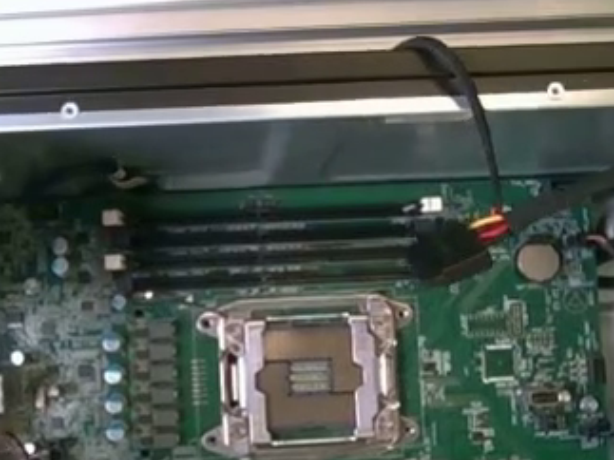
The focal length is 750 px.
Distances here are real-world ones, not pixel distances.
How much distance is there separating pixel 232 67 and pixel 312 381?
18.4cm

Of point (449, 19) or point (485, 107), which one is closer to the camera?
point (485, 107)

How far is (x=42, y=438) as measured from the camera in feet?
1.110

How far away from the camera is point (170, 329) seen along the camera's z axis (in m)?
0.349

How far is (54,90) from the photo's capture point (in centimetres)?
20.9

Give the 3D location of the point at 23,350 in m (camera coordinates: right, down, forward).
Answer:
(-0.135, 0.057, 0.343)

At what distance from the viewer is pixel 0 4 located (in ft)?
1.257

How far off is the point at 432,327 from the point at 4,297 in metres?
0.207

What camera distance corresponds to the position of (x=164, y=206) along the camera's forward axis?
35.8 centimetres

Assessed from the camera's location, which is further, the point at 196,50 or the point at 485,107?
the point at 196,50

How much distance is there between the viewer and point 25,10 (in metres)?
0.384

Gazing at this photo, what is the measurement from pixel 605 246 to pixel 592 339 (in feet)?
0.150

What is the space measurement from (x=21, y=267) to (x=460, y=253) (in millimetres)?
219

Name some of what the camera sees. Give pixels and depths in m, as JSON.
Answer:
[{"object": "socket", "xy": [308, 381], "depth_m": 0.354}]

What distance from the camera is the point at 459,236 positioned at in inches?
9.33

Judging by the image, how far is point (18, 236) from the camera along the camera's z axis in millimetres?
352

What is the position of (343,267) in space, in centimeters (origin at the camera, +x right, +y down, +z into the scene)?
(1.7, 1.8, 36.5)

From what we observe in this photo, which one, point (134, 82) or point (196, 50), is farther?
point (196, 50)
